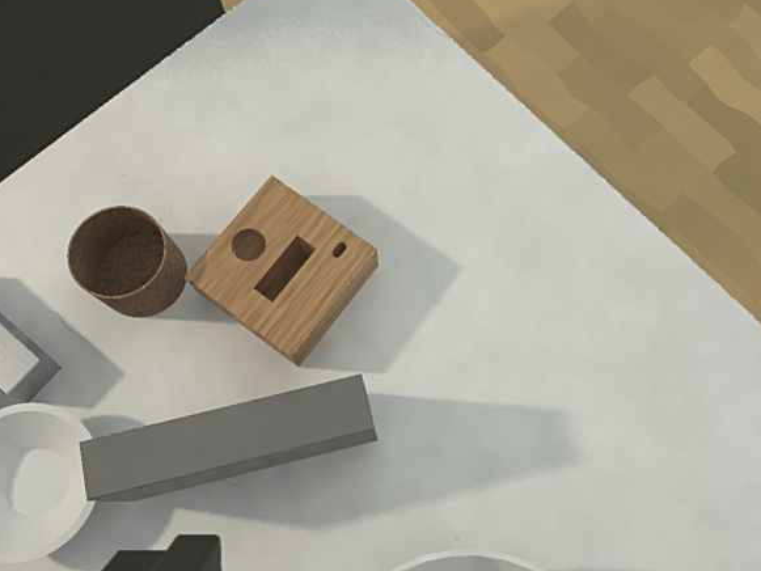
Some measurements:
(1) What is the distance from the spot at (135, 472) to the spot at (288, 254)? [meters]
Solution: 0.154
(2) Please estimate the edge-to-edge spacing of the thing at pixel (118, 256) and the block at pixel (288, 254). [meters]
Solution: 0.009
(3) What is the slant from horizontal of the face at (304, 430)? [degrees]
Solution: 0
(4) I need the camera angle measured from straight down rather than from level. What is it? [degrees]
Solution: 17
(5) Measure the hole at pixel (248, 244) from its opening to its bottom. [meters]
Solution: 0.013
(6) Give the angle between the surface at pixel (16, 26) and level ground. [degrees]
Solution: 90
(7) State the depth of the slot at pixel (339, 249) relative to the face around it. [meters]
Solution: 0.010
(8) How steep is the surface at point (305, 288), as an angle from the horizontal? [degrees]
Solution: 0
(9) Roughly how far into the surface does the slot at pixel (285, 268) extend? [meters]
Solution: 0.027
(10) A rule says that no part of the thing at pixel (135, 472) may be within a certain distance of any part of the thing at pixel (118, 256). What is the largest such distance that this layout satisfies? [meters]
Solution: 0.079
